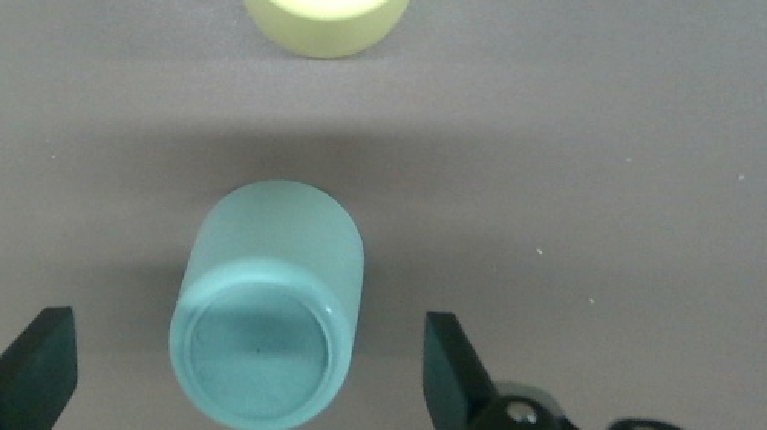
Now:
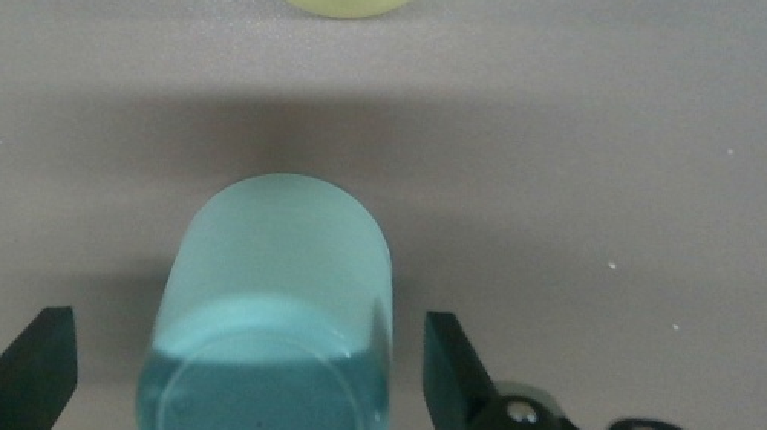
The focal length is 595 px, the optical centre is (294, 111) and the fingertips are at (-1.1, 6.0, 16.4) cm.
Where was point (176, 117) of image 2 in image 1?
[192, 136]
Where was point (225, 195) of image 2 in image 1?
[233, 197]
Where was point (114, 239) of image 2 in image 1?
[142, 233]
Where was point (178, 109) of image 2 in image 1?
[193, 130]
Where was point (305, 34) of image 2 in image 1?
[293, 70]
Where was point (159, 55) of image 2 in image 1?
[180, 88]
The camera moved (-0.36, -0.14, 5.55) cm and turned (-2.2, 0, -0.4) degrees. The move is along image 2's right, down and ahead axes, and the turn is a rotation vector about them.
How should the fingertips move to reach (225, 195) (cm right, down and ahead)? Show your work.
Same point in image 1: (233, 197)
Lens distortion: small
Without the rotation = (233, 197) rotated by (2.2, 0, 0.4) degrees = (233, 173)
Parallax in y = 173 - 195 = -22 px
Pixels from centre = 173 - 111 = 62 px
Depth = (focal length × move down - pixels from centre × move ahead) / parallax = (595 × (-0.14) - 62 × 5.55) / (-22) = (-83.3 - 344.1) / (-22) = -427.4 / (-22) = 19.4 cm
Right of the camera = (x - centre x) × depth / focal length = (225 - 294) × 19.4 / 595 = -2.2 cm
Down from the camera = (y - centre y) × depth / focal length = (195 - 111) × 19.4 / 595 = 2.7 cm
From the fingertips = (right, down, depth) - fingertips = (-2.2, 2.7, 19.4) - (-1.1, 6.0, 16.4) = (-1.1, -3.3, 3.0) cm
Between the fingers? no
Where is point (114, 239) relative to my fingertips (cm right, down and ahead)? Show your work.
Same point in image 1: (142, 233)
Lens distortion: small
Without the rotation = (142, 233) rotated by (2.2, 0, 0.4) degrees = (142, 208)
Parallax in y = 208 - 239 = -31 px
Pixels from centre = 208 - 111 = 97 px
Depth = (focal length × move down - pixels from centre × move ahead) / parallax = (595 × (-0.14) - 97 × 5.55) / (-31) = (-83.3 - 538.35) / (-31) = -621.65 / (-31) = 20.1 cm
Right of the camera = (x - centre x) × depth / focal length = (114 - 294) × 20.1 / 595 = -6.1 cm
Down from the camera = (y - centre y) × depth / focal length = (239 - 111) × 20.1 / 595 = 4.3 cm
From the fingertips = (right, down, depth) - fingertips = (-6.1, 4.3, 20.1) - (-1.1, 6.0, 16.4) = (-5.0, -1.7, 3.7) cm
Between the fingers? no
